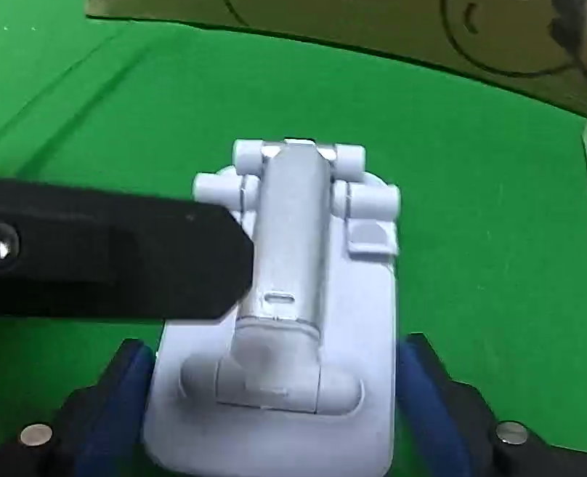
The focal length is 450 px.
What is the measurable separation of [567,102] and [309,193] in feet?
0.481

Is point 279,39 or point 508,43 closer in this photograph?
point 508,43

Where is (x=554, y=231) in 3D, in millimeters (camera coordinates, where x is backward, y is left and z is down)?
(-143, -95, -2)

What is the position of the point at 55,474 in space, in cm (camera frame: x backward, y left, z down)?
(-6.0, 3.9, 4.0)

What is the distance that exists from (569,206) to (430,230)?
2.42 inches

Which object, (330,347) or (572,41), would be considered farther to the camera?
(572,41)

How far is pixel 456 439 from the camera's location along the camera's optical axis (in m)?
0.073

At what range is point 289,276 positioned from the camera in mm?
105

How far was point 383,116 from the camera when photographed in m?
0.179

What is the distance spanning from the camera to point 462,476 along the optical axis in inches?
2.62

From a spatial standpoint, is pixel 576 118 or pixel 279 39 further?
pixel 279 39

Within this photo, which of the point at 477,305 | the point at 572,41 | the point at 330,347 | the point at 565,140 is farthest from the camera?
the point at 565,140

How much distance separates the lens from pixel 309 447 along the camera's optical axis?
0.094 m

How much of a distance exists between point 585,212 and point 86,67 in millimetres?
254

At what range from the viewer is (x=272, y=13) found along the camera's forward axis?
0.200 m

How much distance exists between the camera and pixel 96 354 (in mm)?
120

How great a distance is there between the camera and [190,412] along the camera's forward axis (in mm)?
97

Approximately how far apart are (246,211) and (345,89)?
9.9 cm

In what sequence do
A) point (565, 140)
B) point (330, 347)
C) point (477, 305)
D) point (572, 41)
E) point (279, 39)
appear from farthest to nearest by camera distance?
point (279, 39)
point (565, 140)
point (572, 41)
point (477, 305)
point (330, 347)

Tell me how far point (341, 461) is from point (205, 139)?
0.428ft

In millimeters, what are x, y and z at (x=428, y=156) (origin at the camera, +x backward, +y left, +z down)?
(-165, -52, -31)

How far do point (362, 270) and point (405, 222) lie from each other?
38 mm

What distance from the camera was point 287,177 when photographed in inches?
4.51
